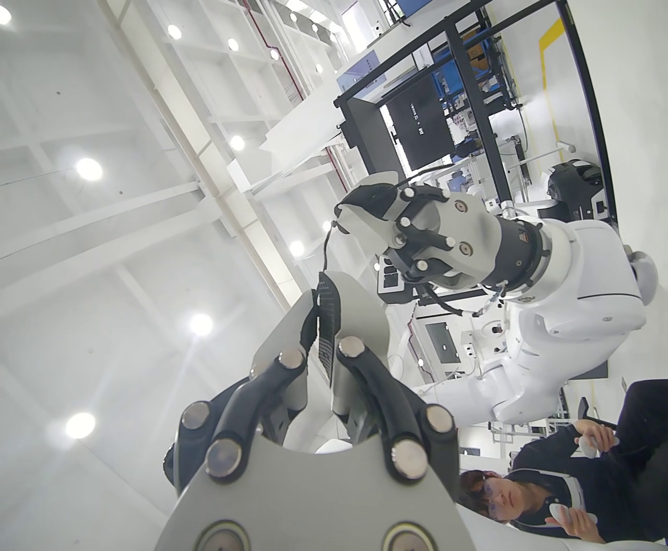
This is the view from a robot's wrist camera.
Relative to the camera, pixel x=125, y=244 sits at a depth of 251 centimetres.
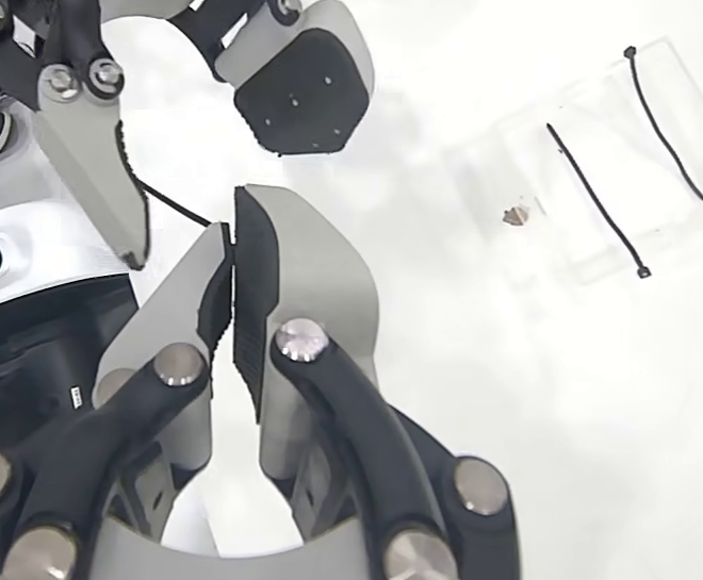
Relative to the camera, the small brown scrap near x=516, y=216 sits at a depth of 32 centimetres.
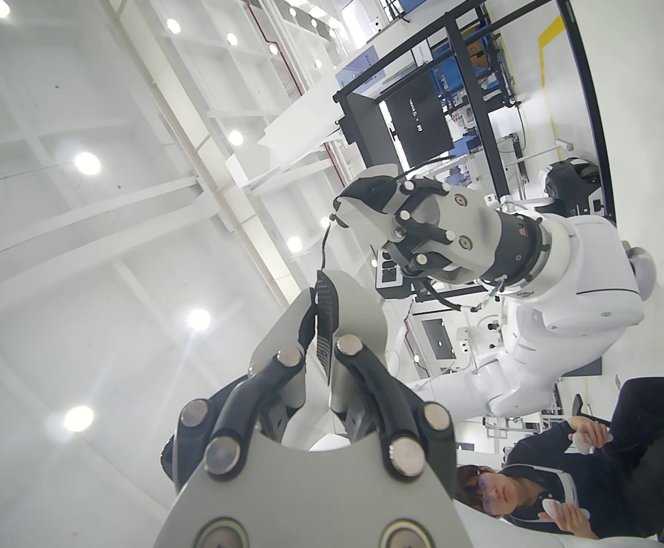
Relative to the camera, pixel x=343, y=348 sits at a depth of 8 centimetres.
